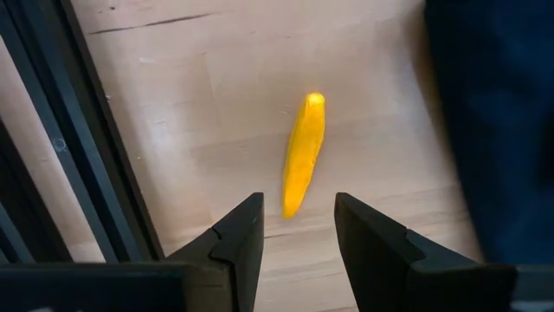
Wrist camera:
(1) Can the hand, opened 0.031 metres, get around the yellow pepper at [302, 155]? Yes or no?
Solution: Yes.
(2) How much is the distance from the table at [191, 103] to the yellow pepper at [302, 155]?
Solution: Approximately 0.060 metres.
